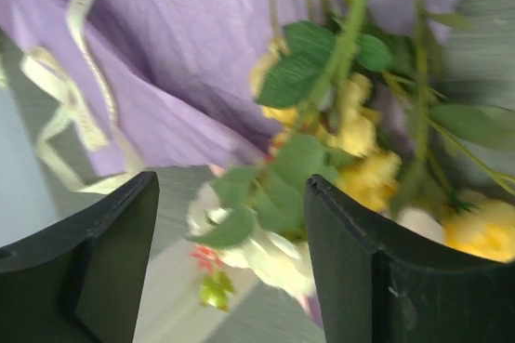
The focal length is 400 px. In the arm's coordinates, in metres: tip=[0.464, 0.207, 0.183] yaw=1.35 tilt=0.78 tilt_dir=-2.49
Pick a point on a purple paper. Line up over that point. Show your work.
Purple paper: pixel (176, 30)
Where the gripper would land: (353, 99)
Error right in the image ≈ -0.186 m
Error up in the image ≈ 0.018 m
Image right, in the arm's axes = (cos(yaw), sin(yaw)) = (cos(1.35), sin(1.35)) = (0.219, 0.976)
Image up, in the arm's axes = (-sin(yaw), cos(yaw)) = (-0.976, 0.219)
Move = error right × image right + error up × image up = -0.186 × (0.219, 0.976) + 0.018 × (-0.976, 0.219) = (-0.058, -0.178) m
Goal = tip + move = (0.464, 0.207) + (-0.058, -0.178) = (0.406, 0.029) m
Distance to move = √((-0.058)² + (-0.178)²) = 0.187 m
Lined up already (within 0.02 m)? 0.187 ≥ 0.02, so no
